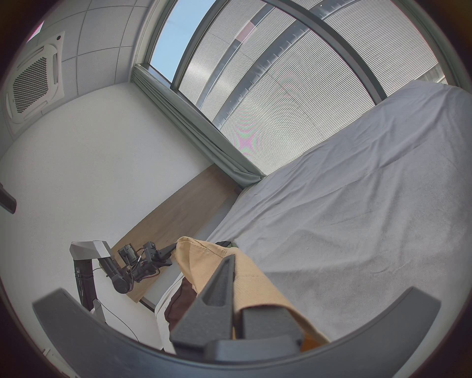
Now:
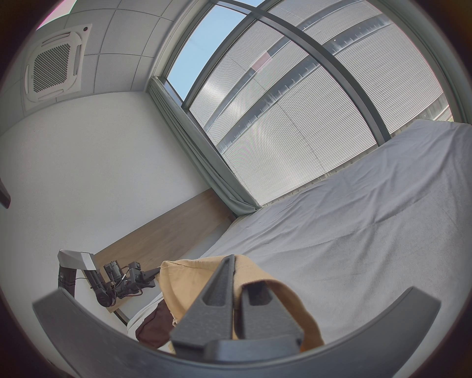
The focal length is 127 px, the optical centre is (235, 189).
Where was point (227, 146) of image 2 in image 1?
[223, 122]
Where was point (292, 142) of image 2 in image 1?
[290, 107]
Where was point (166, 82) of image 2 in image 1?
[150, 67]
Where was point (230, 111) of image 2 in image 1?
[220, 86]
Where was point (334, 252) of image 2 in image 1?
[346, 197]
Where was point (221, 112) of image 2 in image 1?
[212, 86]
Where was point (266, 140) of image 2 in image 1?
[263, 108]
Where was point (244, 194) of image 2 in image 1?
[247, 165]
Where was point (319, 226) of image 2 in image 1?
[326, 179]
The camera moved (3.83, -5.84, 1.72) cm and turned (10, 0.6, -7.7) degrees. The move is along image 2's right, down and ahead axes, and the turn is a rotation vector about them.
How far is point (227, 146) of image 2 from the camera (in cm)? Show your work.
Same point in image 1: (223, 122)
Lens distortion: too large to triangulate
Depth by eye ≈ 137.3 cm
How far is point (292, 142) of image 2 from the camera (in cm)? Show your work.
Same point in image 1: (290, 107)
Lens distortion: too large to triangulate
Depth by eye ≈ 101.9 cm
